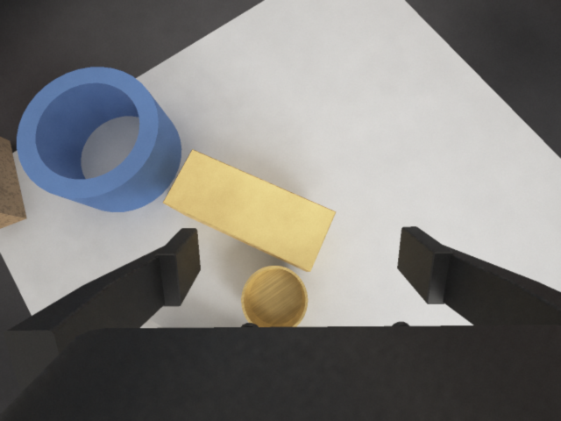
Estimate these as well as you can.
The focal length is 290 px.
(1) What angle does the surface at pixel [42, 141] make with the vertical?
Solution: 0 degrees.
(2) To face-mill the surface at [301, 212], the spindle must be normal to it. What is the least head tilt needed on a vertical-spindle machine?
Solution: 0 degrees.
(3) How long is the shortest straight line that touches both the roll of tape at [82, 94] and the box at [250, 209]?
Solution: 2.4 centimeters.
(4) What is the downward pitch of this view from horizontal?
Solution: 78 degrees.
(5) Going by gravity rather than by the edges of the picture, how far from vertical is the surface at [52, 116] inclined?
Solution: 0 degrees.
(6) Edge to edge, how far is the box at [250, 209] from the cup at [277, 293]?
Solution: 0.4 centimeters.
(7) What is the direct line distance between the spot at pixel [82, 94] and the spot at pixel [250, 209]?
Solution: 16.4 centimeters.
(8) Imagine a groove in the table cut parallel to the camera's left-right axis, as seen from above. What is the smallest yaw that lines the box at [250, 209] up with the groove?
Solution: 25 degrees.
